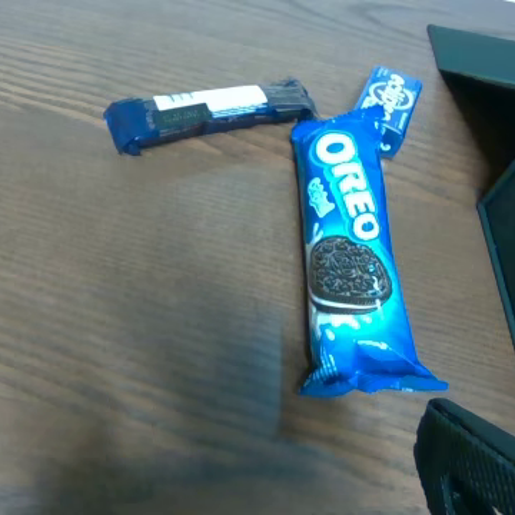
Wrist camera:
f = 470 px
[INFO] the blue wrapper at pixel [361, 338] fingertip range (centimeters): 12
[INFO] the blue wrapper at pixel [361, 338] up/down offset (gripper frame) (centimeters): down 4
